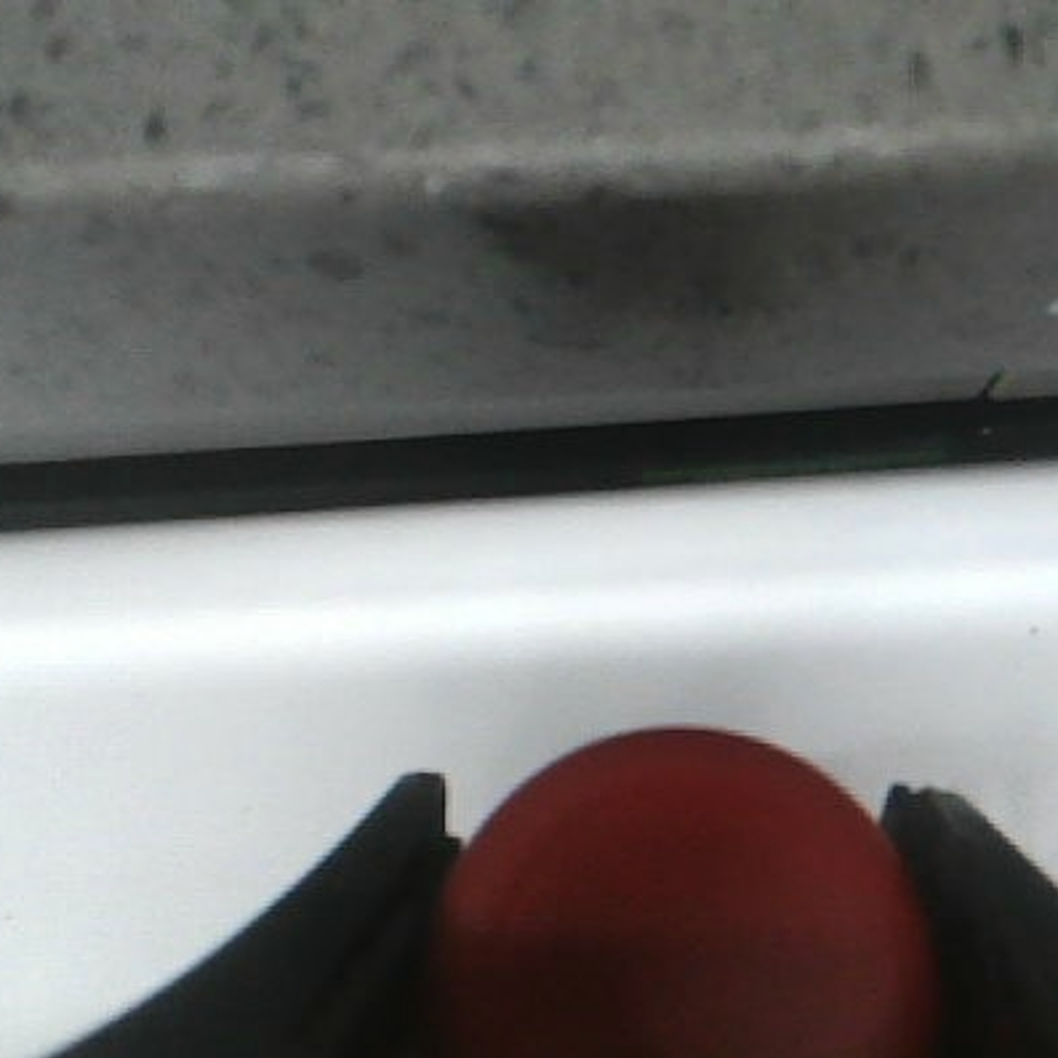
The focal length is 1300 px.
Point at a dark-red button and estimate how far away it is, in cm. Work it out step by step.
Location: (680, 995)
Endpoints: (433, 1003), (934, 1003)
Apparent size = 934 − 433 = 501 px
Actual size ≈ 3.7 cm
Depth = focal length × actual size / apparent size = 1300 × 3.7 / 501 = 9.6 cm
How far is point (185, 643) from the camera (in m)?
0.176
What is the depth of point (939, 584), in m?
0.180
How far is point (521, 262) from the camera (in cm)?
9.8
